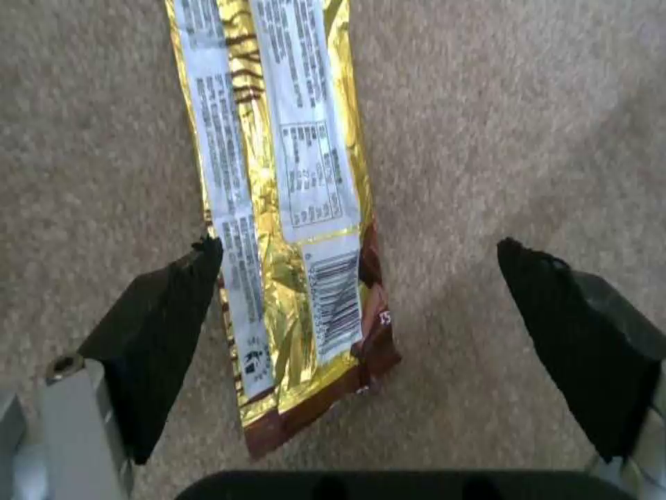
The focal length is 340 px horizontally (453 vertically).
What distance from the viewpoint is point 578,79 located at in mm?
231

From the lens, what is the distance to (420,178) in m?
0.18

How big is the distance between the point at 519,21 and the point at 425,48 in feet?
0.24

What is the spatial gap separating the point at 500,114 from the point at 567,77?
0.07 metres

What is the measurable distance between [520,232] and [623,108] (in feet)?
0.44

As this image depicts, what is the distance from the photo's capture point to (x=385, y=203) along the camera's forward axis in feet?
0.59

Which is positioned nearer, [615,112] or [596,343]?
[596,343]

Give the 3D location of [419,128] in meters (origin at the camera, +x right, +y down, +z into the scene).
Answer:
(0.047, -0.051, 0.185)

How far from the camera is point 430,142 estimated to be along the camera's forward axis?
0.19 meters

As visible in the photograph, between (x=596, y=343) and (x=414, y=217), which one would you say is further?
(x=414, y=217)

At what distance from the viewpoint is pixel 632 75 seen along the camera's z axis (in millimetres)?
257

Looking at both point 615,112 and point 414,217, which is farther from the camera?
point 615,112

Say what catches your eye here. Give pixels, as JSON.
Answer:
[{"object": "wrapper", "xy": [292, 209]}]

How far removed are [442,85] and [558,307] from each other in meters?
0.13

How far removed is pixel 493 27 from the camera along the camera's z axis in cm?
20.3

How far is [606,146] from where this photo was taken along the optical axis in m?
0.24

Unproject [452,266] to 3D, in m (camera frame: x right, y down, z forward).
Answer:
(0.066, 0.006, 0.189)

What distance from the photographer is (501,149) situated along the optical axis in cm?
20.0
